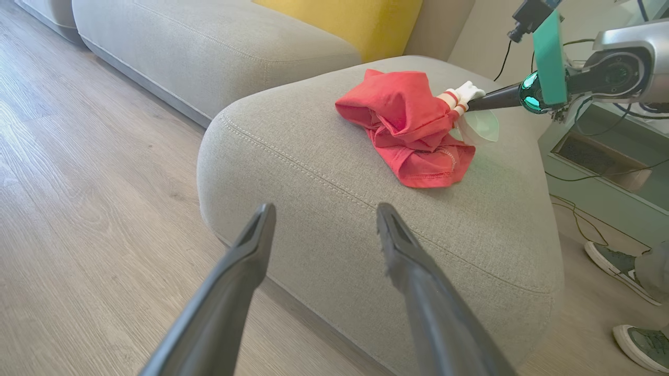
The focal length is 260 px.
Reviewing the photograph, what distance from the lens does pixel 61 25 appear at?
1083mm

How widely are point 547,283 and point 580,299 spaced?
726 mm

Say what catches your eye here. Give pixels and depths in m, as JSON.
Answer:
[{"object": "jersey", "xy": [408, 119], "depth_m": 0.281}, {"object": "seat", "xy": [339, 173], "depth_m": 0.318}, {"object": "yellow cushion", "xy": [339, 21], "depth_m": 0.976}]

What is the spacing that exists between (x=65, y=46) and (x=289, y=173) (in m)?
1.651

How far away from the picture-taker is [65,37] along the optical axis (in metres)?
1.147

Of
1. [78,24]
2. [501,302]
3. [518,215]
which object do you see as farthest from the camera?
[78,24]

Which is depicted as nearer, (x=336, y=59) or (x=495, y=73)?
(x=336, y=59)

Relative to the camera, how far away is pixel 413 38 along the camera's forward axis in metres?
1.158

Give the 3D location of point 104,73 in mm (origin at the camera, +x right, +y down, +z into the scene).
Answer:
(-976, -460, 1055)

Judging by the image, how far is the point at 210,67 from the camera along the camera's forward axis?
66.8 cm

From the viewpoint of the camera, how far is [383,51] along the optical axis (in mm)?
1014

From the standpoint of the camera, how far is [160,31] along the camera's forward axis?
0.728 meters

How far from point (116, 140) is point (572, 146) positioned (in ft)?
5.790

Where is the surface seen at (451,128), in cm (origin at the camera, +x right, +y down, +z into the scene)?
(14.2, -6.3, 30.3)

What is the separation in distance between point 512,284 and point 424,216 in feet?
0.363

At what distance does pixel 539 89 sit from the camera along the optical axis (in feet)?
0.874

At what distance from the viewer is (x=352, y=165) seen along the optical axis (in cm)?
32.4

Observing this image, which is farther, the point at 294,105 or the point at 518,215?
the point at 294,105
